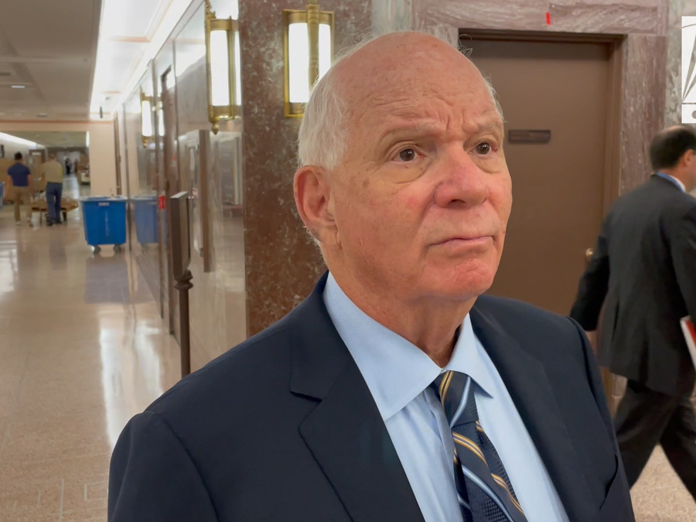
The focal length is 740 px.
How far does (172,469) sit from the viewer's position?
93 centimetres

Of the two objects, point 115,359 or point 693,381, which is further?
point 115,359

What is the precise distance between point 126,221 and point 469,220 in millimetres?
14719

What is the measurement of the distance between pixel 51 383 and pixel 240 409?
5.18 m

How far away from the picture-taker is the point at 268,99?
366 cm

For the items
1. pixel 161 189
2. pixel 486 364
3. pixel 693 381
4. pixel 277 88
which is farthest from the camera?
pixel 161 189

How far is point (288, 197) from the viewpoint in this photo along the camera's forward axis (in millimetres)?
3732

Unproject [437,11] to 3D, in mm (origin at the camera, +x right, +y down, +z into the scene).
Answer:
(449, -1257, 3740)

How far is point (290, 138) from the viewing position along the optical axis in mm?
3693

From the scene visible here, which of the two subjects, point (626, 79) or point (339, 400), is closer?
point (339, 400)

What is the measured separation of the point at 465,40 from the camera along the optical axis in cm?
392

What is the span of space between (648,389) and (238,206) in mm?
2153

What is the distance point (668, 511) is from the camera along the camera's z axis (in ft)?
11.6

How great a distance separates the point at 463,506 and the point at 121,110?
17.0 metres

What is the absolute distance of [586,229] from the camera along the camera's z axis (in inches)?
167

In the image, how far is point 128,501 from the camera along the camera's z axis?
93cm

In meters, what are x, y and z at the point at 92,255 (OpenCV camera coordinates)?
(-4.86, -0.10, 14.08)

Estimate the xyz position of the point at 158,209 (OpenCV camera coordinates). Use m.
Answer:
(-2.12, -0.58, 8.29)

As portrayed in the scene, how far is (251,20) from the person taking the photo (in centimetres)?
359

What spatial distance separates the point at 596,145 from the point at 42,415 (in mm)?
3888

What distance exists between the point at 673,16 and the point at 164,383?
417 centimetres

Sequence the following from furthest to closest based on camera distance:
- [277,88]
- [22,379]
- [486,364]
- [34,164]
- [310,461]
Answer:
[34,164]
[22,379]
[277,88]
[486,364]
[310,461]

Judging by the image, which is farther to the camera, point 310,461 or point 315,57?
point 315,57
